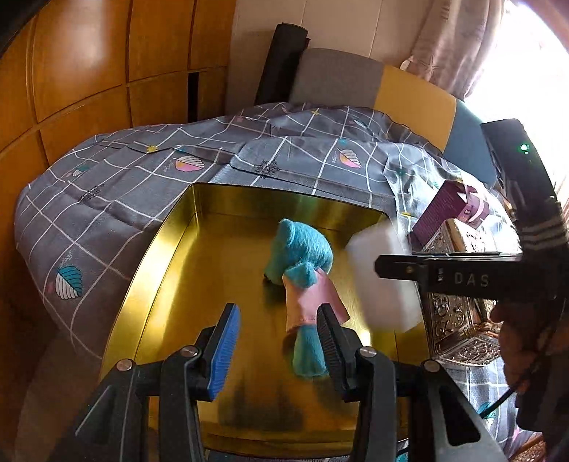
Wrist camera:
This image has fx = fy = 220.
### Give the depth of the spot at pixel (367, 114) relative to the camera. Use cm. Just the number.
79.7

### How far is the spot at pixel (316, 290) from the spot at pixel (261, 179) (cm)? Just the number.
26.9

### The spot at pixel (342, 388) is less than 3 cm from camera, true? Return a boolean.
false

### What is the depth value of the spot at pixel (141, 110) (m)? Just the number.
0.680

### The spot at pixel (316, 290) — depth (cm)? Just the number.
18.6

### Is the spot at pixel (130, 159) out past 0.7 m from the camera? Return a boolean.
false

